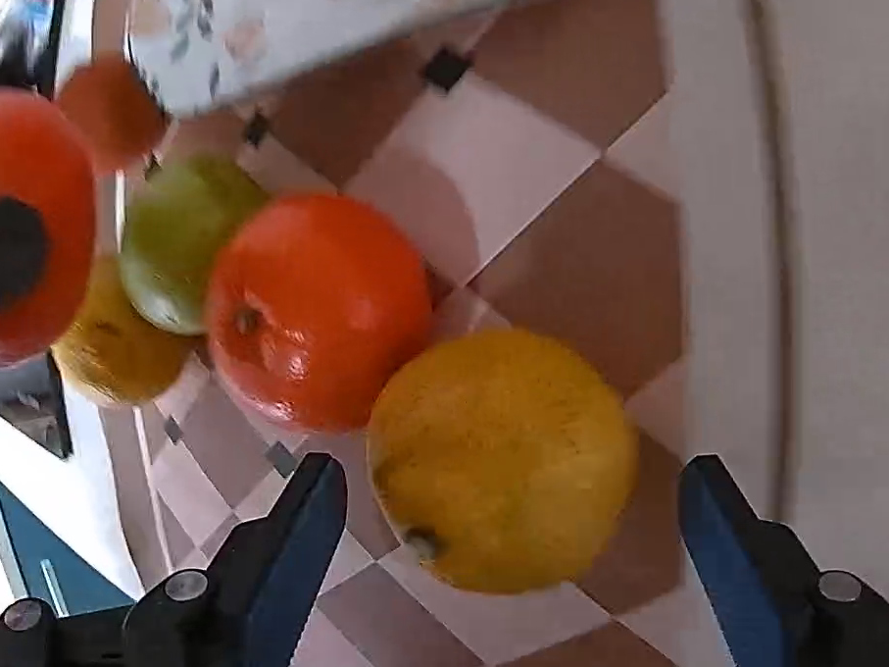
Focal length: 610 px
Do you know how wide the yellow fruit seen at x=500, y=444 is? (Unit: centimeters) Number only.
5.3
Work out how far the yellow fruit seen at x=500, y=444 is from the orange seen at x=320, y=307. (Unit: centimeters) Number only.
5.3
